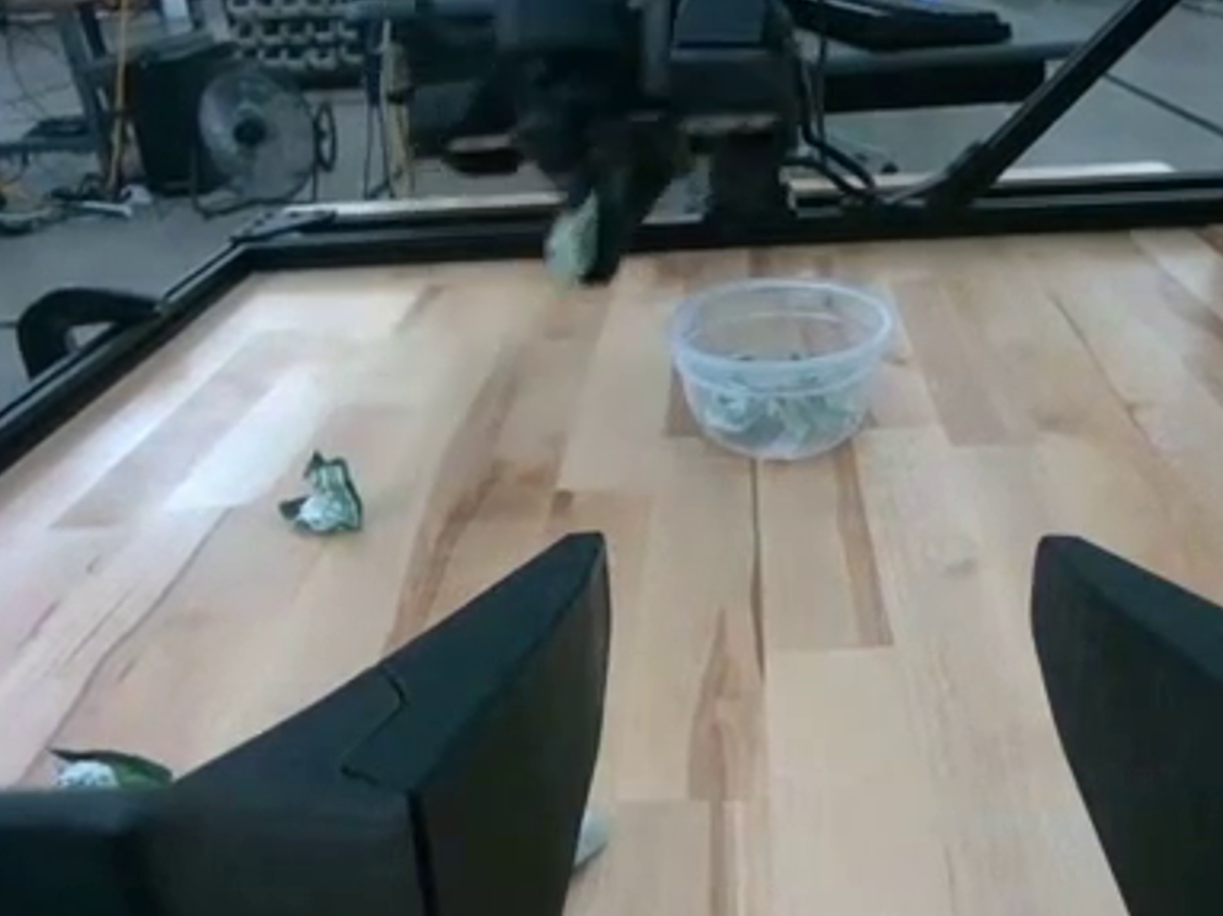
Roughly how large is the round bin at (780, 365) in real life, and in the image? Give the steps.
Real size ~ 8.9 cm
Edge pixels: (675, 370), (876, 370)
Apparent size = 876 - 675 = 201 px
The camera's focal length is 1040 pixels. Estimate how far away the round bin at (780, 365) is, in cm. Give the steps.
Distance = focal length * real size / apparent size = 1040 * 8.9 / 201 = 46.0 cm
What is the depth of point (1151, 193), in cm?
74.3
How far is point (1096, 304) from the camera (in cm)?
61.3
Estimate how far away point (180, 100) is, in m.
3.495
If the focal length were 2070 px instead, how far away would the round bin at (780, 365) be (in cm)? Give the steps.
Distance = focal length * real size / apparent size = 2070 * 8.9 / 201 = 91.7 cm
